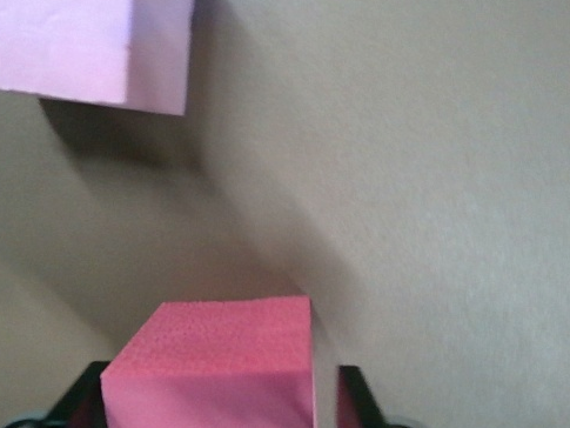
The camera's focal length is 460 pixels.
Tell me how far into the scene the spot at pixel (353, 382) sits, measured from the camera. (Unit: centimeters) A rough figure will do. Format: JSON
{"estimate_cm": 14}
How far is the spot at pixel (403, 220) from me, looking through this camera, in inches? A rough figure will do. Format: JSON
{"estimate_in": 7}
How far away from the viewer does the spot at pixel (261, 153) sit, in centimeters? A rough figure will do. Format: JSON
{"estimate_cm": 17}
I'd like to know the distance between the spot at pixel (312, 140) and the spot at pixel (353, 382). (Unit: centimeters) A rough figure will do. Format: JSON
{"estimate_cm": 8}
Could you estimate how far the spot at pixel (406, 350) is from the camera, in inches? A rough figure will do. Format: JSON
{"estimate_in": 7}
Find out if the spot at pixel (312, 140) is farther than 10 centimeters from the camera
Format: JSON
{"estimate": true}
